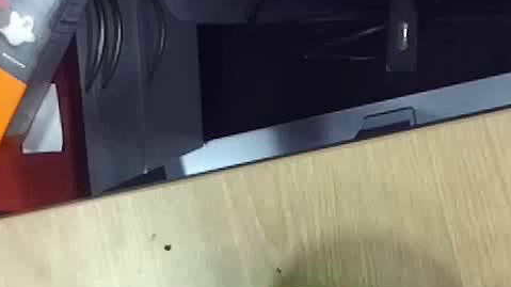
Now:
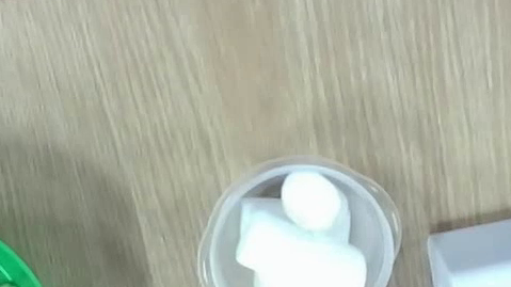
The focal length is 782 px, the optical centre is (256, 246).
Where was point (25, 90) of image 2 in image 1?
[386, 203]
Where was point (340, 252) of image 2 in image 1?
out of view
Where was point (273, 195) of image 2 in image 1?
out of view
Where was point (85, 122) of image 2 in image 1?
[430, 226]
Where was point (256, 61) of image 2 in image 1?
out of view
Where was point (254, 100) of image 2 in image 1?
out of view
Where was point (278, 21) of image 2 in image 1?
out of view
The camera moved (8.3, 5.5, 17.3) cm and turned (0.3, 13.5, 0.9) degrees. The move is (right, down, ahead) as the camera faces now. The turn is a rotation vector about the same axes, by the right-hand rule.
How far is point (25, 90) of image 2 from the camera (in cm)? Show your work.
In image 1: (386, 203)
Lens distortion: small
Without the rotation = (386, 203) rotated by (-0.3, -13.5, -0.9) degrees = (200, 207)
Shift in x = 200 - 25 = 175 px
Pixels from centre = 200 - 256 = -56 px
Depth = (focal length × move right - pixels from centre × move ahead) / shift = (782 × 8.3 - (-56) × 17.3) / 175 = (6490.6 - (-968.8)) / 175 = 7459.4 / 175 = 42.6 cm
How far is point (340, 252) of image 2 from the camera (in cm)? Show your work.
In image 1: out of view, so can't triangulate
Depth ≈ 38.4 cm
